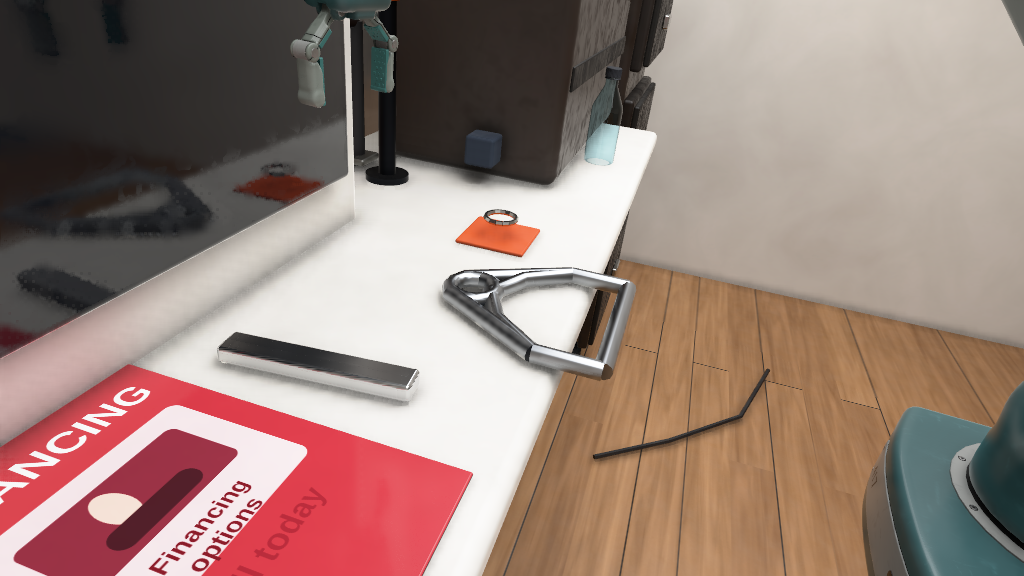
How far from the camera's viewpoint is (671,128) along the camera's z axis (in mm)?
2427

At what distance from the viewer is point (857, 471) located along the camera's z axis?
1683 millimetres

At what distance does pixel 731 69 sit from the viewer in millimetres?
2269

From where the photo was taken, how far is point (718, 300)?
2.491 metres

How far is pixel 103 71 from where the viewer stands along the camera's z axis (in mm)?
410

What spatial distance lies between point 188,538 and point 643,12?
1480 mm

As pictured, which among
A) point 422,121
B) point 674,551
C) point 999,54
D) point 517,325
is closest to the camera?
point 517,325

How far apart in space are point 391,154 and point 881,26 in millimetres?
1965

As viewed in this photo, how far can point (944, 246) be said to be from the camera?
2318 mm

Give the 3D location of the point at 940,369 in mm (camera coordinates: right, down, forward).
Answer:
(1568, 298, 2196)

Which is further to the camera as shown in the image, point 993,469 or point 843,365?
point 843,365

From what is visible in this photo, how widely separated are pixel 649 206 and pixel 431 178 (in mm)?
1748

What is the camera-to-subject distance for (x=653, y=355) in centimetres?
208.7

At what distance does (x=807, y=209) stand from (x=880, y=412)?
860mm

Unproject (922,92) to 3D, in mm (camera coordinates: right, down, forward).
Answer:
(1451, -691, 2121)

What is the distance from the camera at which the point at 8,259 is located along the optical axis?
0.379 metres

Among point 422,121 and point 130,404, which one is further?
point 422,121

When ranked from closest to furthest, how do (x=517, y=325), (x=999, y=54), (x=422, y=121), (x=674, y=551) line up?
(x=517, y=325)
(x=422, y=121)
(x=674, y=551)
(x=999, y=54)

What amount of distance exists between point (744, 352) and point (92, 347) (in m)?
2.059

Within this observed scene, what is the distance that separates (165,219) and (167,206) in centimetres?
1.1

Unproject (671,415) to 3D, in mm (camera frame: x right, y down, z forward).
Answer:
(482, 386, 1814)

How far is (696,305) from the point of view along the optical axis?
2.434 meters

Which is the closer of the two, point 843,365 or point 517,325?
point 517,325
